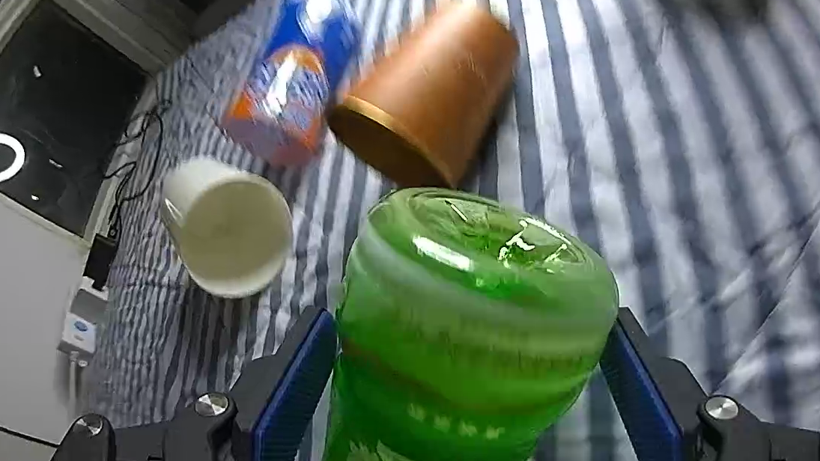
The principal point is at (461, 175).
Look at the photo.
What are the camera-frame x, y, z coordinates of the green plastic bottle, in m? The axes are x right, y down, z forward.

(0.002, 0.023, 0.084)

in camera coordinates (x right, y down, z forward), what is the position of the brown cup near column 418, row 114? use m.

(-0.019, -0.031, 0.183)

